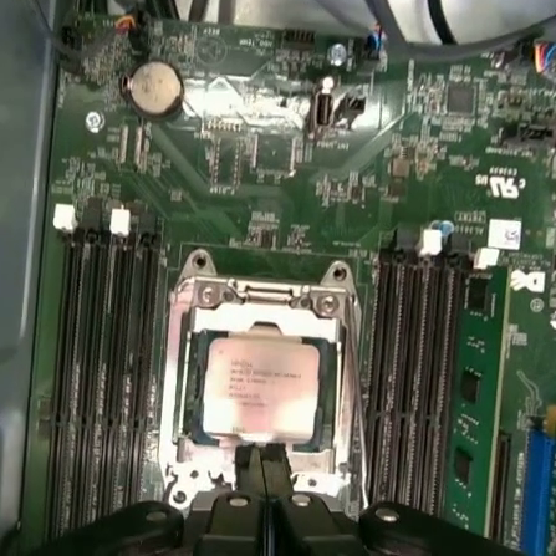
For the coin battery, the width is 2 centimeters.
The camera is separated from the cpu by 19 centimeters.
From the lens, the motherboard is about 20 centimeters away.
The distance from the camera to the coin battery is 19 centimeters.
